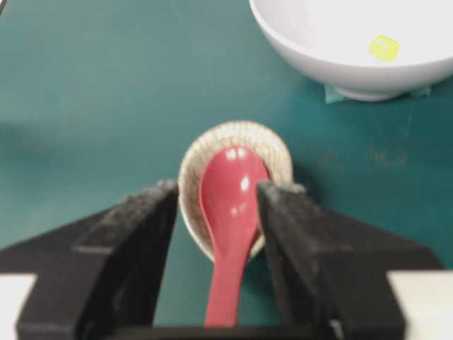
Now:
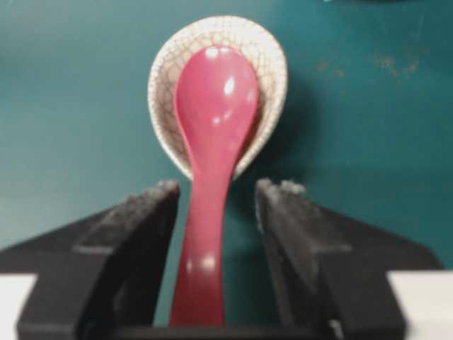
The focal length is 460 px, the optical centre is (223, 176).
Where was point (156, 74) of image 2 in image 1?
[184, 170]
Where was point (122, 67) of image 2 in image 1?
[156, 161]
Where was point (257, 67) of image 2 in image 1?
[268, 165]
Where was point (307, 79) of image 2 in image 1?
[312, 171]
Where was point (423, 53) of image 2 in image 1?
[411, 147]
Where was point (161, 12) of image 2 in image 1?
[189, 113]
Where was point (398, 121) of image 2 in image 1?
[390, 207]
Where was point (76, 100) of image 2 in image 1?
[117, 189]
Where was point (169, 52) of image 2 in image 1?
[195, 152]
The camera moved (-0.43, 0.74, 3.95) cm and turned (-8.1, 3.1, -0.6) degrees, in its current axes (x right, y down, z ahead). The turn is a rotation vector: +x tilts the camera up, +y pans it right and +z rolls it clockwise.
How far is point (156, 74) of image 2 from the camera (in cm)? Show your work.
In image 1: (184, 170)
Lens distortion: small
Corrected for the turn = (184, 170) rotated by (8.1, -3.1, 0.6) degrees = (159, 104)
Disparity in y = 104 - 74 = 30 px
Pixels from centre = 104 - 176 = -72 px
Depth = (focal length × move down - pixels from centre × move ahead) / disparity = (460 × 0.74 - (-72) × 3.95) / 30 = (340.4 - (-284.4)) / 30 = 624.8 / 30 = 20.8 cm
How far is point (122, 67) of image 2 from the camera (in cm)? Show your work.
In image 1: (156, 161)
Lens distortion: small
Corrected for the turn = (156, 161) rotated by (8.1, -3.1, 0.6) degrees = (130, 94)
Disparity in y = 94 - 67 = 27 px
Pixels from centre = 94 - 176 = -82 px
Depth = (focal length × move down - pixels from centre × move ahead) / disparity = (460 × 0.74 - (-82) × 3.95) / 27 = (340.4 - (-323.9)) / 27 = 664.3 / 27 = 24.6 cm
